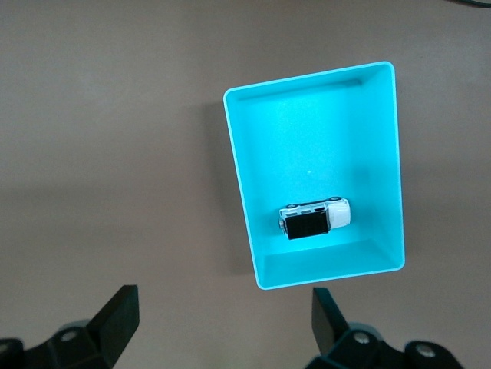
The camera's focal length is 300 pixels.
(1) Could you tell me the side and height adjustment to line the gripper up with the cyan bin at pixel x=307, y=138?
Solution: 11.9 cm to the right, 10.0 cm up.
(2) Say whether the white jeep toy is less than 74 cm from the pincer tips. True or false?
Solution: True.
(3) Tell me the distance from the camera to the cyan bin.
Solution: 52.0 cm.
